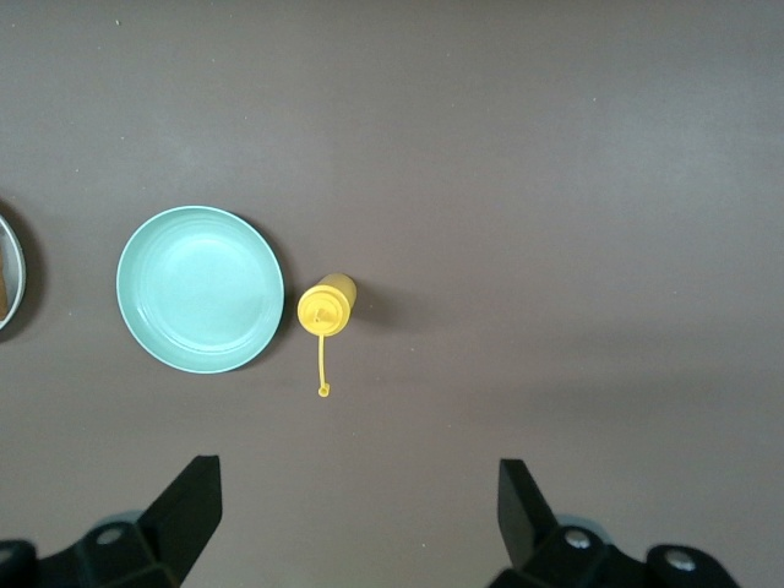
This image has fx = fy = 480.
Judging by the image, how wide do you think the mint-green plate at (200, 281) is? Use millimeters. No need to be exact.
Roughly 196 mm.
